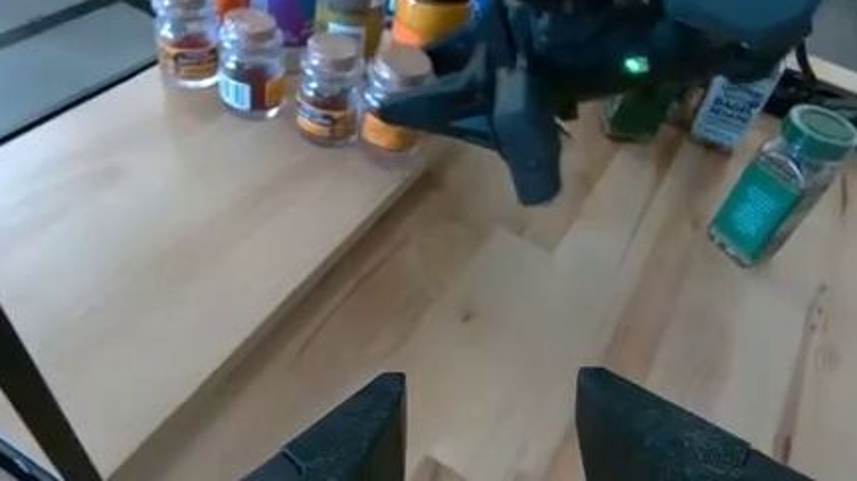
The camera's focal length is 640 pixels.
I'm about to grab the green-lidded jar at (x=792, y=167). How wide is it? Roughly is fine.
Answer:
I'd say 5 centimetres.
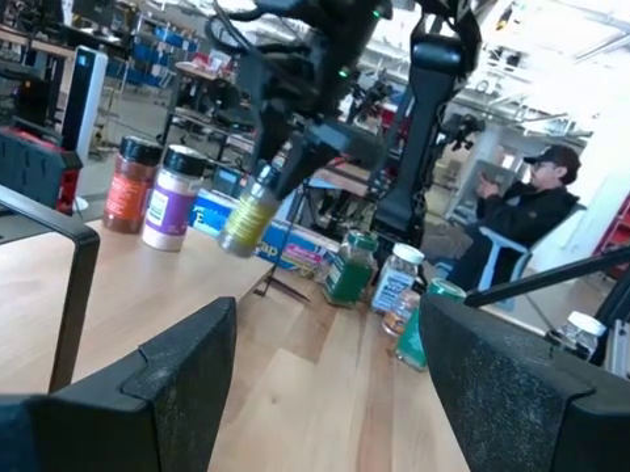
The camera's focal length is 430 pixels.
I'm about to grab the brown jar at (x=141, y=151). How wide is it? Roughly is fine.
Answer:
I'd say 4 centimetres.
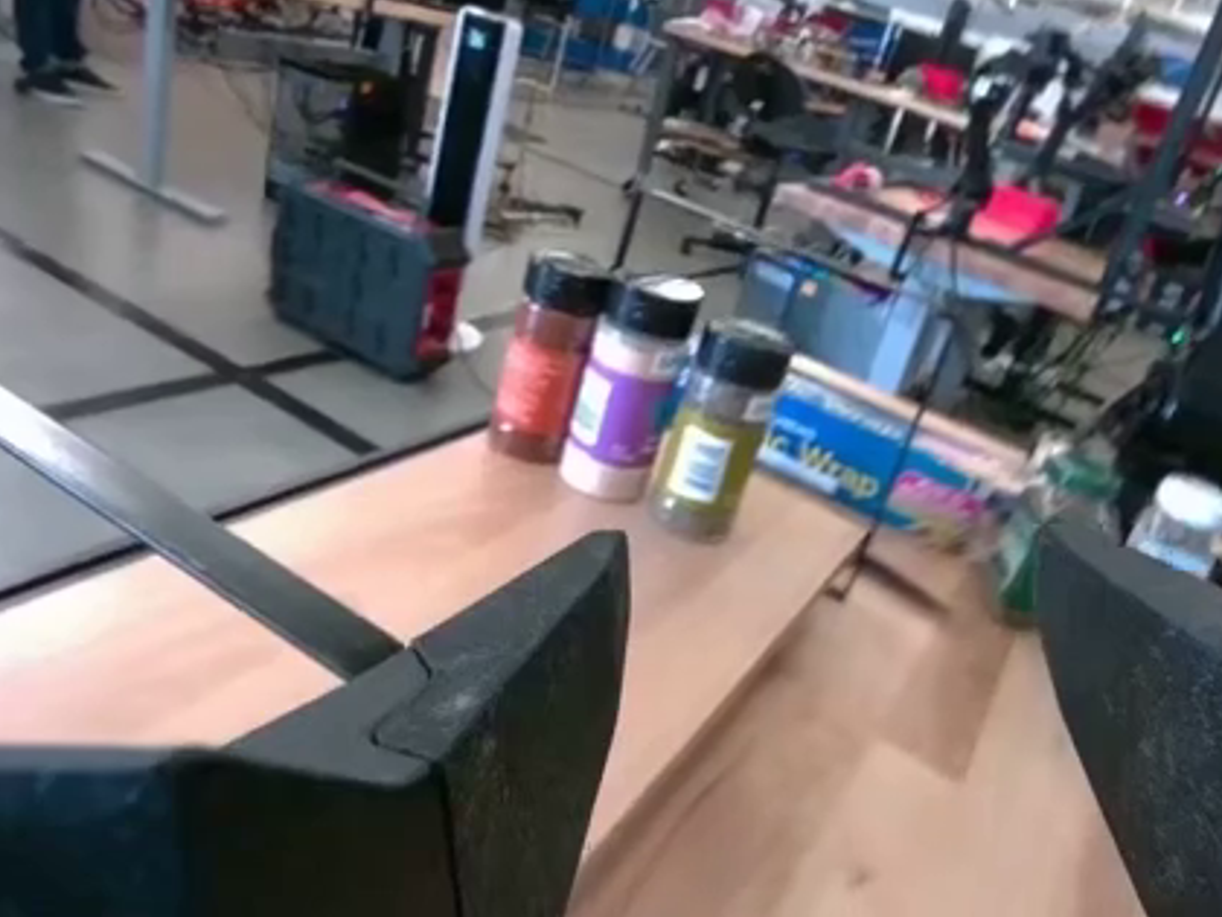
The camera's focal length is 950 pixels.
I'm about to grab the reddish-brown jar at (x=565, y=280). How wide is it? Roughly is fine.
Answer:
I'd say 4 centimetres.
